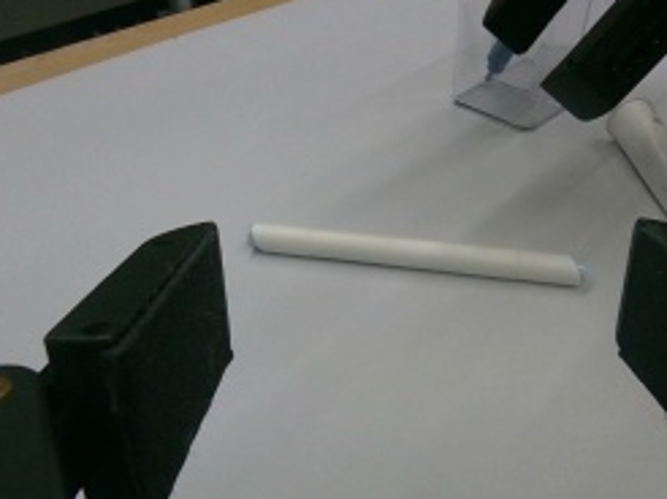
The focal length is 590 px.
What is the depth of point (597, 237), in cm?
27.9
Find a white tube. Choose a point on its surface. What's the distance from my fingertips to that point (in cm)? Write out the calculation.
Where the fingertips would meet: pixel (437, 295), depth: about 11.2 cm
White tube: pixel (416, 253), depth: about 25.7 cm
Forward = object depth - fingertip depth = 25.7 - 11.2 = 14.5 cm
Right of the fingertips: about 0.4 cm
Down from the fingertips: about -1.6 cm
Total distance = sqrt(forward^2 + right^2 + down^2) = sqrt(14.5^2 + 0.4^2 + (-1.6)^2) = 14.6 cm
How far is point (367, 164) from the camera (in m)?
0.324
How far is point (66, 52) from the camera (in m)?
0.475
